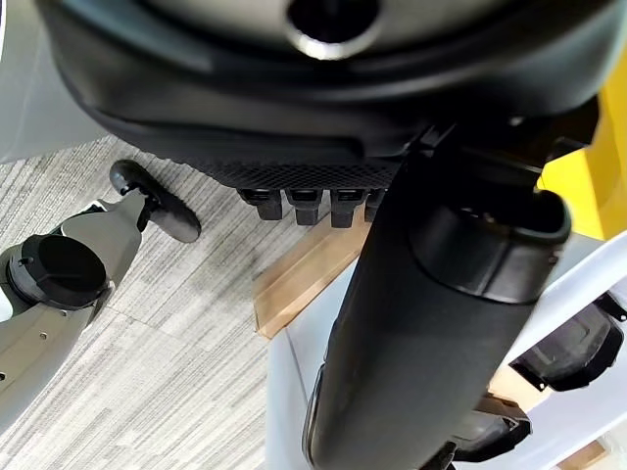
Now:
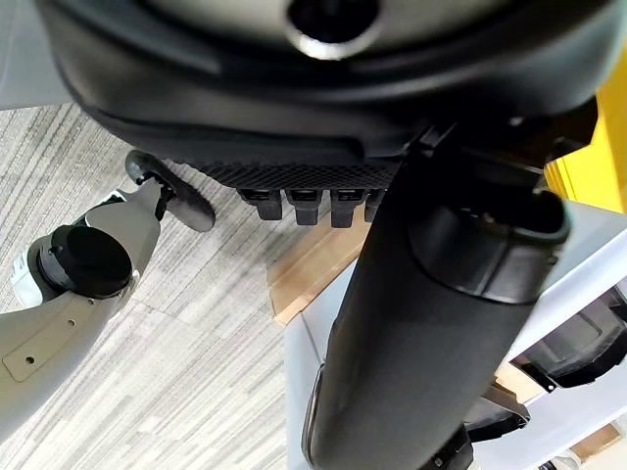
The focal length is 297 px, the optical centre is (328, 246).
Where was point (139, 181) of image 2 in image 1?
[123, 192]
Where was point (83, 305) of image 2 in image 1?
[56, 318]
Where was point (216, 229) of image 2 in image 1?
[201, 240]
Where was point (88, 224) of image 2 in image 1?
[64, 234]
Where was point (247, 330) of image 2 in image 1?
[231, 342]
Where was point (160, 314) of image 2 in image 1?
[141, 325]
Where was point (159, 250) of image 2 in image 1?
[142, 260]
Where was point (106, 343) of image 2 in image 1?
[85, 354]
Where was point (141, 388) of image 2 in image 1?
[120, 401]
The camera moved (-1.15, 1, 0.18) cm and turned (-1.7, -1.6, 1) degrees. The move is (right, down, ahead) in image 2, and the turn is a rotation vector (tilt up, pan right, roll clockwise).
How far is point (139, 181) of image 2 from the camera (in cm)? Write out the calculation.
Same point in image 1: (123, 192)
Lens distortion: small
Without the rotation = (123, 192) rotated by (1.7, 1.6, -1) degrees = (133, 187)
Parallax in x = 133 - 139 = -6 px, too small to triangulate
Estimated depth ≈ 53.7 cm
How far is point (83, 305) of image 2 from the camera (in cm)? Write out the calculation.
Same point in image 1: (56, 318)
Lens distortion: small
Without the rotation = (56, 318) rotated by (1.7, 1.6, -1) degrees = (74, 312)
Parallax in x = 74 - 83 = -9 px, too small to triangulate
Estimated depth ≈ 28.2 cm
